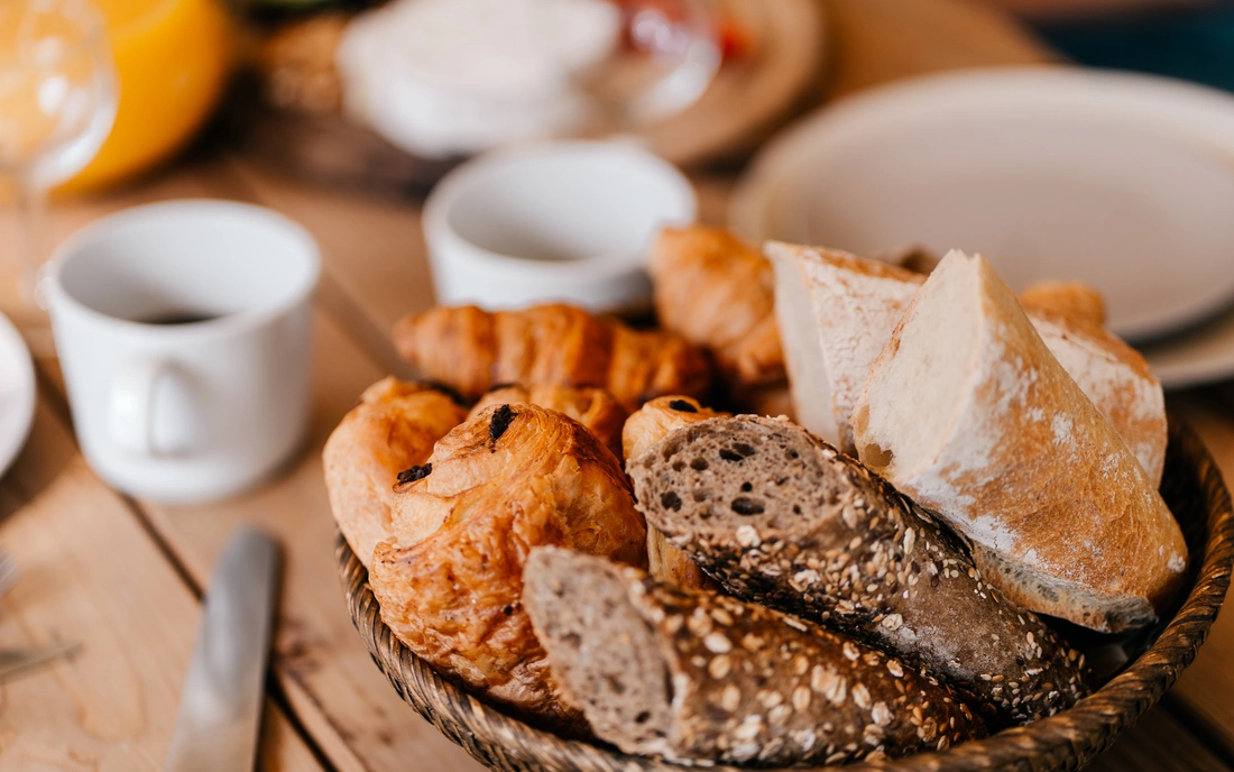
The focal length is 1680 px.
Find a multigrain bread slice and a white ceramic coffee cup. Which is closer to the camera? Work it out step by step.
Multigrain bread slice: pixel (724, 674), depth ≈ 37.1 cm
White ceramic coffee cup: pixel (193, 366), depth ≈ 53.3 cm
Depths: 37.1 < 53.3
Closer to the camera: multigrain bread slice
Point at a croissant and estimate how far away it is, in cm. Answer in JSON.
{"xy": [493, 542], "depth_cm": 39.7}
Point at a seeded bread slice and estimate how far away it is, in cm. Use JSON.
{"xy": [849, 558], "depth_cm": 38.8}
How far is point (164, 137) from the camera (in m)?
0.740
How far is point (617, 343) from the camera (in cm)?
51.2
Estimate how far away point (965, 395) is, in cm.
37.4
